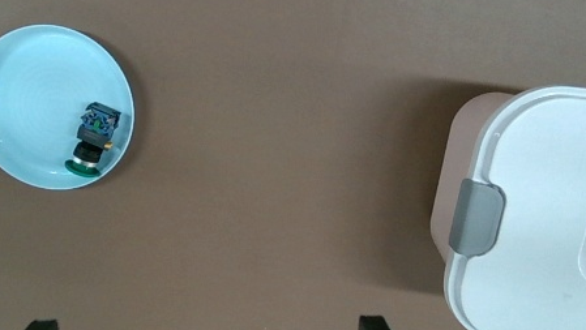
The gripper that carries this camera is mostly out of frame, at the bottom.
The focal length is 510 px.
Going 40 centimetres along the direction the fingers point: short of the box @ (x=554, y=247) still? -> no
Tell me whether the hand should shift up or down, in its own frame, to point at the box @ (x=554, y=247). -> down
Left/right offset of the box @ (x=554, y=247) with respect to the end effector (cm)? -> 27.3 to the right
